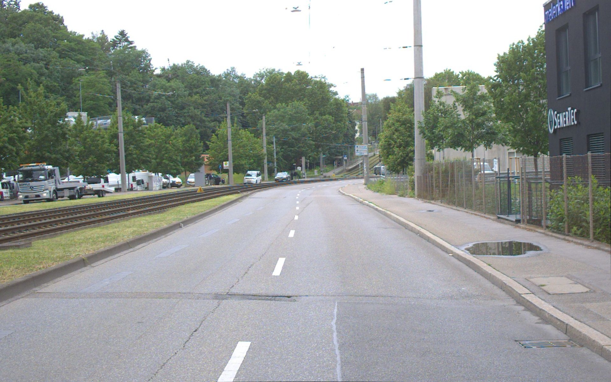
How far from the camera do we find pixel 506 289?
47.4 ft

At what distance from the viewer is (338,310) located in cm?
1215

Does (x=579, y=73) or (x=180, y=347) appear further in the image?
(x=579, y=73)

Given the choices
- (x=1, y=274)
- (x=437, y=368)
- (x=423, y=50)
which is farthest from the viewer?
(x=423, y=50)

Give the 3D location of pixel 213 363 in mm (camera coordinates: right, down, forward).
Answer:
(-719, 1398, 8693)

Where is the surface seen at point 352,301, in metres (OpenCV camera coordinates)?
(0.59, 1.37, 13.15)

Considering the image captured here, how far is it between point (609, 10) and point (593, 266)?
19.2 m

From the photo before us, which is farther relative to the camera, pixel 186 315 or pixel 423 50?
pixel 423 50

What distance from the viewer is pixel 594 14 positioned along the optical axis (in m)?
34.5

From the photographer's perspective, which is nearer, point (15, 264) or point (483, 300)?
point (483, 300)

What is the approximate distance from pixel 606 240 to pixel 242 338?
1247 centimetres

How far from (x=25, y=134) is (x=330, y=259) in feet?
212

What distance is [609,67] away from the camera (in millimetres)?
33277

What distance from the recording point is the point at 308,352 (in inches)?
377

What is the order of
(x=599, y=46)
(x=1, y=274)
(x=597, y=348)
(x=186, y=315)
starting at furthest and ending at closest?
1. (x=599, y=46)
2. (x=1, y=274)
3. (x=186, y=315)
4. (x=597, y=348)

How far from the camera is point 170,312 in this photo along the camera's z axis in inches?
469

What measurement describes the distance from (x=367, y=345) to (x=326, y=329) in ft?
3.26

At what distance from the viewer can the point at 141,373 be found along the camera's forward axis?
325 inches

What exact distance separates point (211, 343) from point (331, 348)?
1.10 meters

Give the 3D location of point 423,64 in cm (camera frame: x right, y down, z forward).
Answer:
(619, -630, 5635)

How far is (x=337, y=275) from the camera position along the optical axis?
1598cm

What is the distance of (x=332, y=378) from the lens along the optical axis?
8.21 meters

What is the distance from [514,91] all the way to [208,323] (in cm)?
4821
